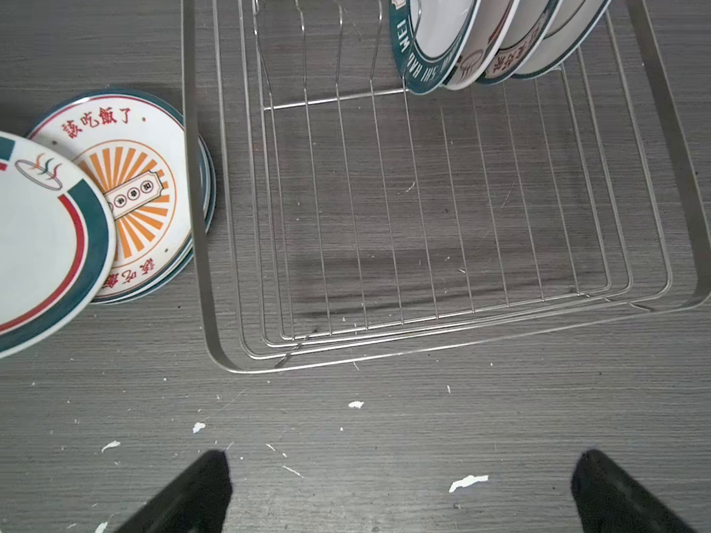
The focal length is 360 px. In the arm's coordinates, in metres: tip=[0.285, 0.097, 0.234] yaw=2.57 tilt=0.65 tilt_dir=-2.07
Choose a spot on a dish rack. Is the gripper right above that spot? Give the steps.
Dish rack: pixel (444, 220)
Spot straight below the gripper: (415, 375)
Offset right in the picture ≈ 0.029 m
Offset up in the picture ≈ 0.131 m
Picture right, in the arm's axes = (cos(yaw), sin(yaw)) = (cos(2.57), sin(2.57)) = (-0.841, 0.541)
Picture up, in the arm's axes = (-sin(yaw), cos(yaw)) = (-0.541, -0.841)
Move = offset right · picture right + offset up · picture up = 0.029 · (-0.841, 0.541) + 0.131 · (-0.541, -0.841) = (-0.095, -0.094) m
Target = tip + move = (0.285, 0.097) + (-0.095, -0.094) = (0.190, 0.003) m
Distance to move = √((-0.095)² + (-0.094)²) = 0.134 m
Lined up (within 0.02 m)? 0.134 ≥ 0.02, so no
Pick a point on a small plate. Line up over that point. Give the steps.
Small plate: pixel (422, 19)
Spot straight below the gripper: (415, 375)
Offset right in the picture ≈ 0.011 m
Offset up in the picture ≈ 0.258 m
Picture right, in the arm's axes = (cos(yaw), sin(yaw)) = (cos(2.57), sin(2.57)) = (-0.841, 0.541)
Picture up, in the arm's axes = (-sin(yaw), cos(yaw)) = (-0.541, -0.841)
Move = offset right · picture right + offset up · picture up = 0.011 · (-0.841, 0.541) + 0.258 · (-0.541, -0.841) = (-0.149, -0.211) m
Target = tip + move = (0.285, 0.097) + (-0.149, -0.211) = (0.136, -0.114) m
Distance to move = √((-0.149)² + (-0.211)²) = 0.258 m
Lined up before the move (within 0.02 m)? 0.258 ≥ 0.02, so no
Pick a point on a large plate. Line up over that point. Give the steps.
Large plate: pixel (12, 215)
Spot straight below the gripper: (415, 375)
Offset right in the picture ≈ -0.342 m
Offset up in the picture ≈ 0.131 m
Picture right, in the arm's axes = (cos(yaw), sin(yaw)) = (cos(2.57), sin(2.57)) = (-0.841, 0.541)
Picture up, in the arm's axes = (-sin(yaw), cos(yaw)) = (-0.541, -0.841)
Move = offset right · picture right + offset up · picture up = -0.342 · (-0.841, 0.541) + 0.131 · (-0.541, -0.841) = (0.217, -0.295) m
Target = tip + move = (0.285, 0.097) + (0.217, -0.295) = (0.502, -0.198) m
Distance to move = √(0.217² + (-0.295)²) = 0.366 m
Lined up before the move (within 0.02 m)? 0.366 ≥ 0.02, so no
